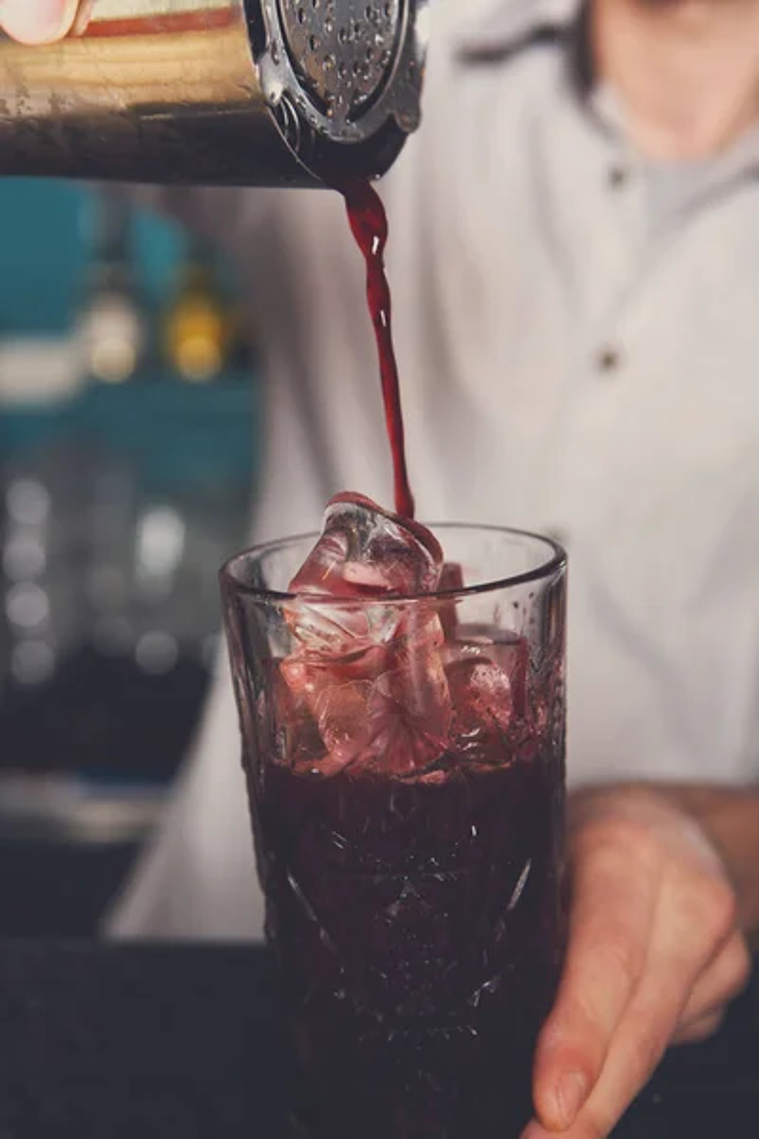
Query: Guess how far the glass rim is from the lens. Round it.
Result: approx. 48 cm
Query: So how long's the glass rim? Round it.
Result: approx. 8 cm
